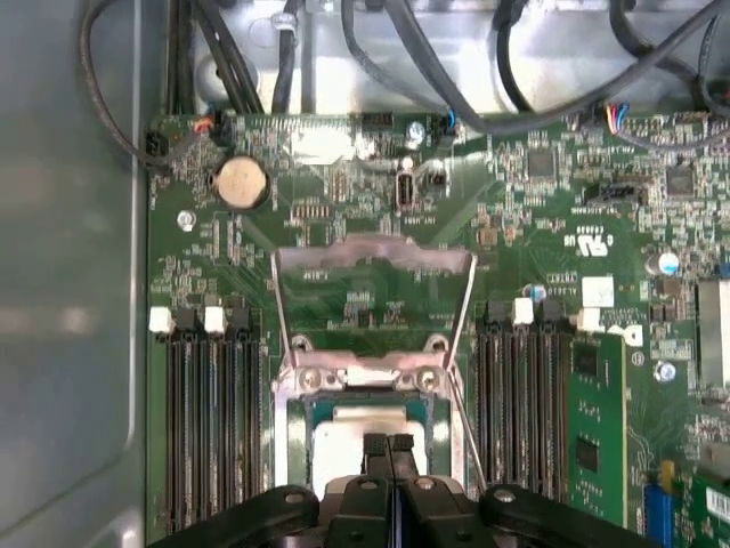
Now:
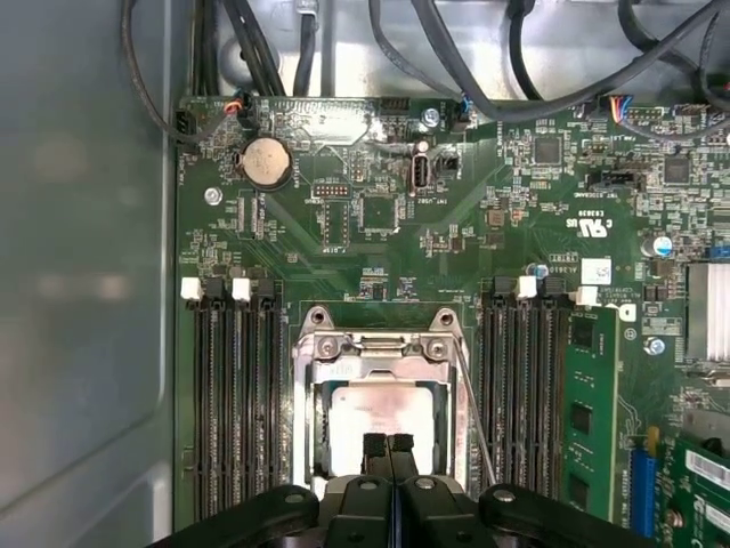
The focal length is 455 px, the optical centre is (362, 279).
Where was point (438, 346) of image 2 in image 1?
[429, 376]
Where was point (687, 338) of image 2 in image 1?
[699, 362]
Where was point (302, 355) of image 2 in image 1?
[283, 389]
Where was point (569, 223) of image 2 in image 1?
[567, 240]
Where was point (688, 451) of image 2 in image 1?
[708, 490]
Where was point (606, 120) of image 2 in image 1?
[602, 131]
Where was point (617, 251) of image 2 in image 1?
[620, 270]
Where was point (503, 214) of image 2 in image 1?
[496, 232]
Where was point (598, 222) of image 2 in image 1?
[598, 238]
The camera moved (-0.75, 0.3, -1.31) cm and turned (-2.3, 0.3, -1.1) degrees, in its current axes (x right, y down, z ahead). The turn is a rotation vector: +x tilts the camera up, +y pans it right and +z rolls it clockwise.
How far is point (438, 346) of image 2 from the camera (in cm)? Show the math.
Match in image 1: (429, 376)
Lens distortion: small
Corrected for the turn = (429, 376) rotated by (2.3, -0.3, 1.1) degrees = (424, 358)
Disparity in x = 424 - 438 = -14 px
Pixels from centre = 424 - 362 = 62 px
Depth = (focal length * move right - pixels from centre * move ahead) / disparity = (455 * (-0.75) - 62 * (-1.31)) / (-14) = (-341.25 - (-81.22)) / (-14) = -260.03 / (-14) = 18.6 cm
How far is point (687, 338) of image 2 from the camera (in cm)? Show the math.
Match in image 1: (699, 362)
Lens distortion: small
Corrected for the turn = (699, 362) rotated by (2.3, -0.3, 1.1) degrees = (692, 349)
Disparity in y = 349 - 338 = 11 px
Pixels from centre = 349 - 279 = 70 px
Depth = (focal length * move down - pixels from centre * move ahead) / disparity = (455 * 0.3 - 70 * (-1.31)) / 11 = (136.5 - (-91.7)) / 11 = 228.2 / 11 = 20.7 cm
